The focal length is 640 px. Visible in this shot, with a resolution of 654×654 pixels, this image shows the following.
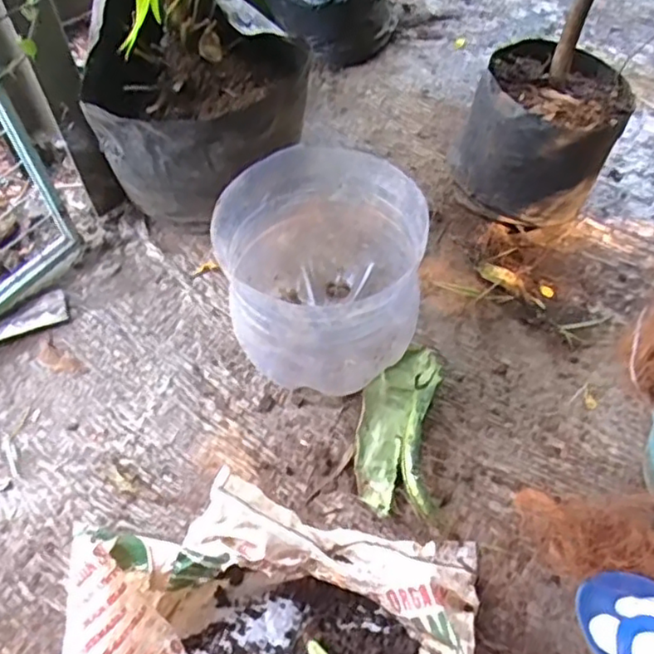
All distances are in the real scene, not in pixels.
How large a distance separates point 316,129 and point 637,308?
0.618 meters

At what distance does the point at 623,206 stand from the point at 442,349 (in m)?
0.420

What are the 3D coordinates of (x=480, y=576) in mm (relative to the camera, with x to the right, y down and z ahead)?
(176, 287, 739)

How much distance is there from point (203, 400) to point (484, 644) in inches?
18.00

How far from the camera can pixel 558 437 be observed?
83.1cm

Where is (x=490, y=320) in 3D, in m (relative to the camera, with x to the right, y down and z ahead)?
(0.240, -0.009, 0.940)

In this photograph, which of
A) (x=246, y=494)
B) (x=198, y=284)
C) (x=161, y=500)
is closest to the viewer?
(x=246, y=494)

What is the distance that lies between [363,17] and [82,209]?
0.628 m

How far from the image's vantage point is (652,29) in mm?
1316

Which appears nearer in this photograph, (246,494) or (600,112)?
(246,494)

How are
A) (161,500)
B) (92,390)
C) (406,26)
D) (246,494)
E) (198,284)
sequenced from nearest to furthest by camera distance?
(246,494), (161,500), (92,390), (198,284), (406,26)

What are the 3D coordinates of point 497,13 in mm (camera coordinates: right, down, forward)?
(359, -660, 1353)

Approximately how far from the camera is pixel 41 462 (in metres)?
0.827

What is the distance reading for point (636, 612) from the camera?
0.640m

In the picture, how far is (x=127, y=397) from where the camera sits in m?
0.878

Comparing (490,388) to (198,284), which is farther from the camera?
(198,284)

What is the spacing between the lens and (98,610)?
24.57 inches

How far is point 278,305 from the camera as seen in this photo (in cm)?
68.2

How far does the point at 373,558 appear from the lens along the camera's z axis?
2.303ft

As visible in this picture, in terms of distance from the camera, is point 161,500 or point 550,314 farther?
point 550,314

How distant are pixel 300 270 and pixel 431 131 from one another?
0.422 metres

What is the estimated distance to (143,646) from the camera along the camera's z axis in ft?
2.125

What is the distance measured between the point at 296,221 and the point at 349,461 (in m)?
0.337
